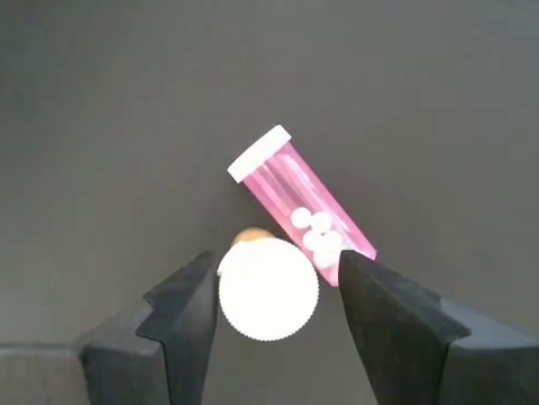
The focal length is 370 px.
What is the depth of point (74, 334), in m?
0.159
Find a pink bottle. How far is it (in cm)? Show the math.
Location: (270, 168)
Edge pixels: (282, 226), (327, 190)
Size in the image = √((327 - 282)² + (226 - 190)²) = 58 px
Actual size ≈ 2.1 cm
Depth = focal length · actual size / size in the image = 370 · 2.1 / 58 = 13.4 cm
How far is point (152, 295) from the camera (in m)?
0.076
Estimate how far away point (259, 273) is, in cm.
9.3
